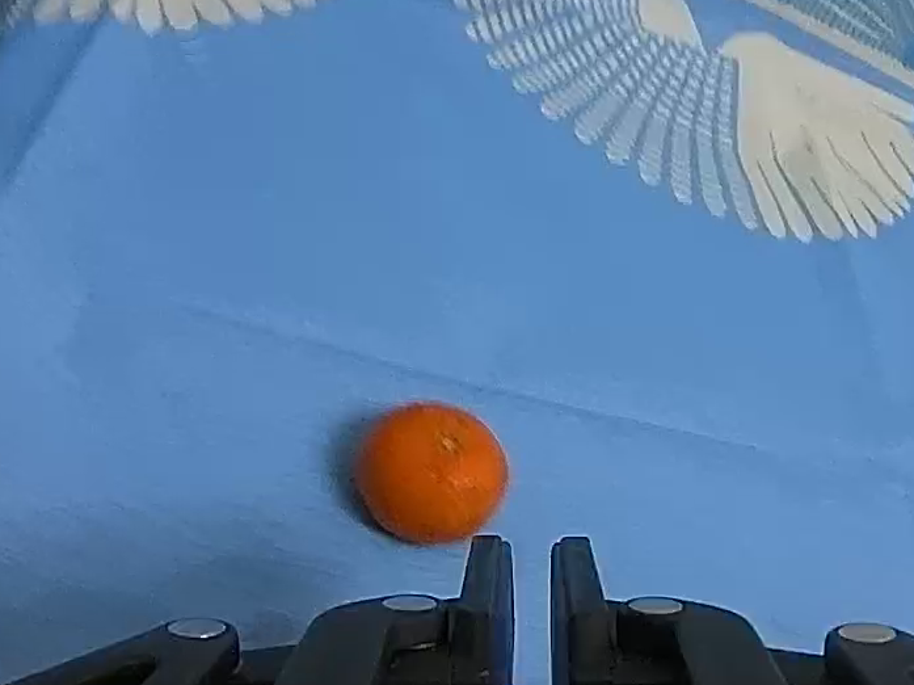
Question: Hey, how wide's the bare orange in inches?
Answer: Looks like 1.5 in.

